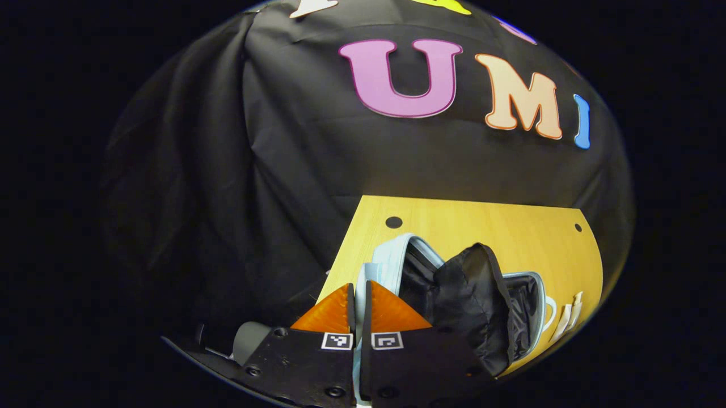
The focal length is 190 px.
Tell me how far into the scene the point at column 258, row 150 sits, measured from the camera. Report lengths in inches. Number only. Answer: 22.5
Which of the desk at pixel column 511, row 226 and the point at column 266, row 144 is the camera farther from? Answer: point at column 266, row 144
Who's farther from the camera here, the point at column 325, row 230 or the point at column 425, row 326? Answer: point at column 325, row 230
